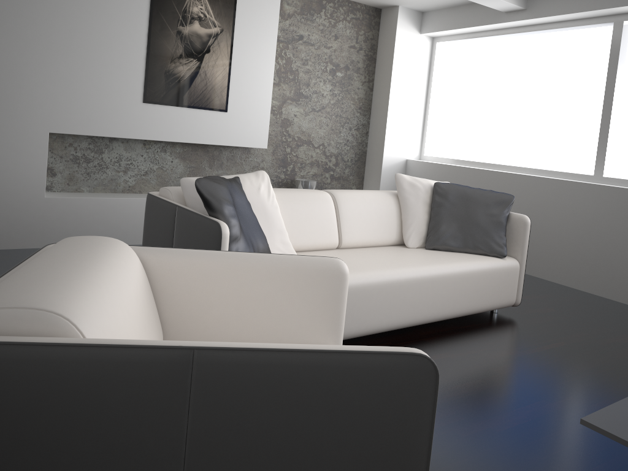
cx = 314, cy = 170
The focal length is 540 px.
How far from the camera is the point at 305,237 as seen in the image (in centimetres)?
312

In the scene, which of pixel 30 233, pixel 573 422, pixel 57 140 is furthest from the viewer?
pixel 57 140

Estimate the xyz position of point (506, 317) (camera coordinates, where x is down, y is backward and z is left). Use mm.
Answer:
(941, -3452, -1229)

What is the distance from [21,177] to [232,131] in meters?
1.71

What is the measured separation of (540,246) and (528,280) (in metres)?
0.34

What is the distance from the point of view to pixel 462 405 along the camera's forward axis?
2.22m

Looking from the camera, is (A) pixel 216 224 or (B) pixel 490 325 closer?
(A) pixel 216 224

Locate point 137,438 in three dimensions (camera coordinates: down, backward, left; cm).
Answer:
(46, -93, 31)

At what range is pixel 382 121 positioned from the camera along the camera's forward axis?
5.91 m

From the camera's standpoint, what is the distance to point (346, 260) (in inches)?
116

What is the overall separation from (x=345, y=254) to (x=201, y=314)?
62.0 inches

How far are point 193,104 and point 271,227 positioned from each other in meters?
2.09

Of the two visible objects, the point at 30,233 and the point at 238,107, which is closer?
the point at 30,233

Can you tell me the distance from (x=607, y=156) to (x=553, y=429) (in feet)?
9.93

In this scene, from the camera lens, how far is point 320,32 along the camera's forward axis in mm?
5577

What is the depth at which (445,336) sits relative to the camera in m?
3.01

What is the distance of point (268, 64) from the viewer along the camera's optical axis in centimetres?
497

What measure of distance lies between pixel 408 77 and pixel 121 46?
10.1 feet

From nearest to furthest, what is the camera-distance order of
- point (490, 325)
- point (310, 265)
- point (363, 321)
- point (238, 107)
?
point (310, 265) < point (363, 321) < point (490, 325) < point (238, 107)

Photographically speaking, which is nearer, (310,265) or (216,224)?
(310,265)

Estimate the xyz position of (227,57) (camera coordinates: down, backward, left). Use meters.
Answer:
(-0.99, -4.73, 0.75)

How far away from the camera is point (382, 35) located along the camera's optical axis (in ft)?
19.6

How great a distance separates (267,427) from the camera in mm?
969
